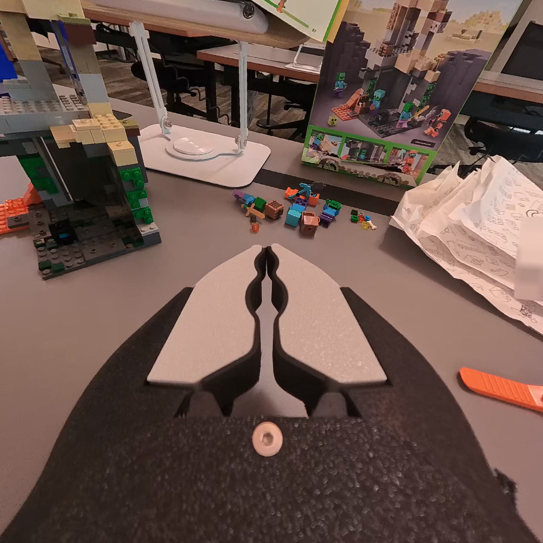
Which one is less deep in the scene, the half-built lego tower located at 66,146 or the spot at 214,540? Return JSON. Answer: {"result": "spot at 214,540"}
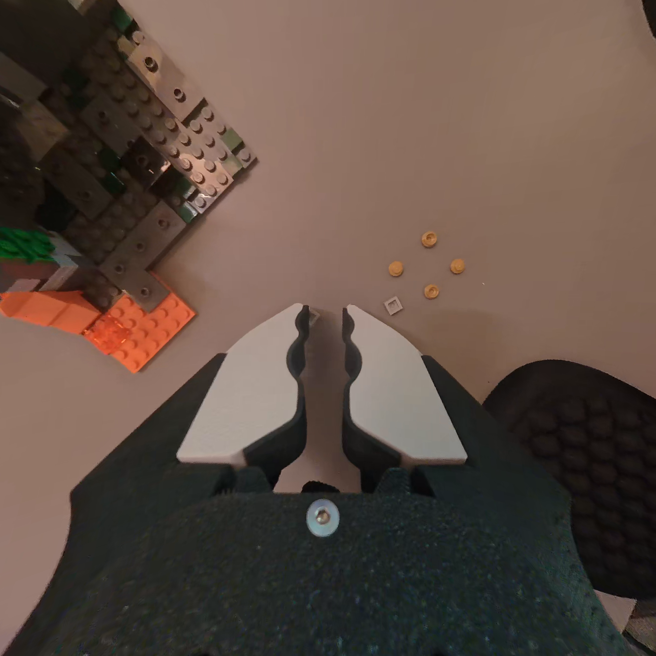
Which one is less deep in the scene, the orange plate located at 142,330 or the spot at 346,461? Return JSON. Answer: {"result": "orange plate located at 142,330"}
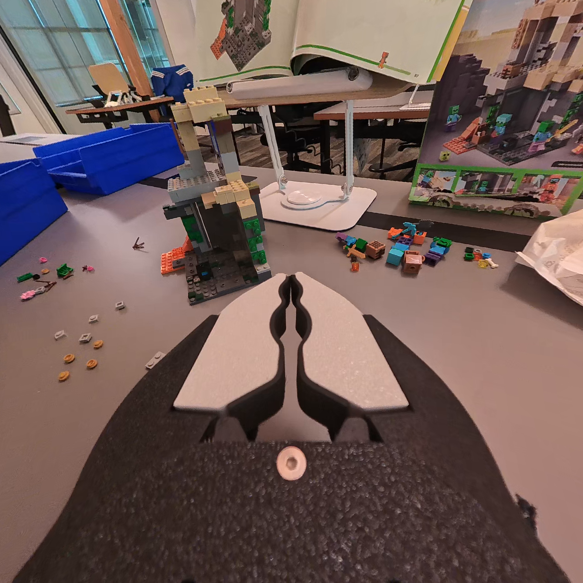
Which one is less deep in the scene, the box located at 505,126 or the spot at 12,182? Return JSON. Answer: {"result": "box located at 505,126"}
